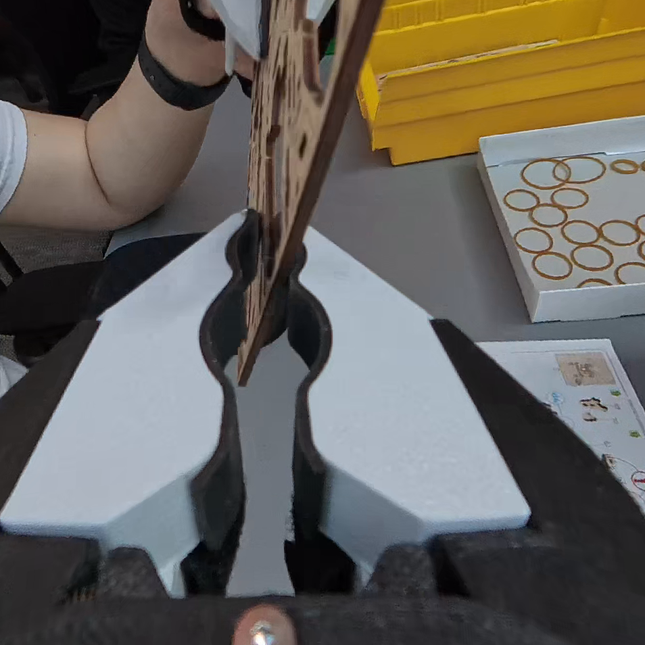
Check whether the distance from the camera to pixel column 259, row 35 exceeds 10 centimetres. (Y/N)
Y
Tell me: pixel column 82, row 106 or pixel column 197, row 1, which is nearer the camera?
Pretty sure it's pixel column 197, row 1.
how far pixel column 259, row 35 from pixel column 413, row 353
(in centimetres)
Somewhere around 13.5 centimetres.
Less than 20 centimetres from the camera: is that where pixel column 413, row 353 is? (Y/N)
Y
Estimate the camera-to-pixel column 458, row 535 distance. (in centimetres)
I'd say 6.8 centimetres.
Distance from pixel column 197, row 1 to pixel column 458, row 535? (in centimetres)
I'd say 23.8 centimetres.
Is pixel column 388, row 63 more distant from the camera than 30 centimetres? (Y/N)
Y
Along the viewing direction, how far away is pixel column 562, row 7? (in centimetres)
Close to 59.5 centimetres.
